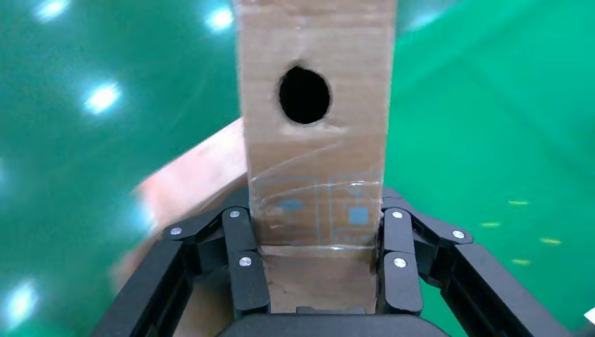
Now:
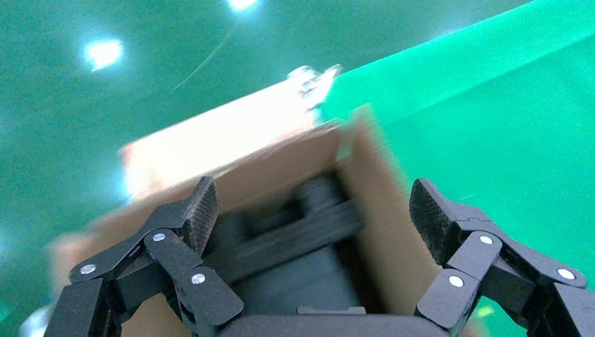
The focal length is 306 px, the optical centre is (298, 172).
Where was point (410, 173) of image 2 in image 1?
hidden
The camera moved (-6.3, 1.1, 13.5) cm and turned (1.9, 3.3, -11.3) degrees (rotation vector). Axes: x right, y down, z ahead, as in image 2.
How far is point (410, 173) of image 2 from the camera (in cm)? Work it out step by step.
In image 1: hidden, so can't triangulate
Estimated depth ≈ 40.8 cm
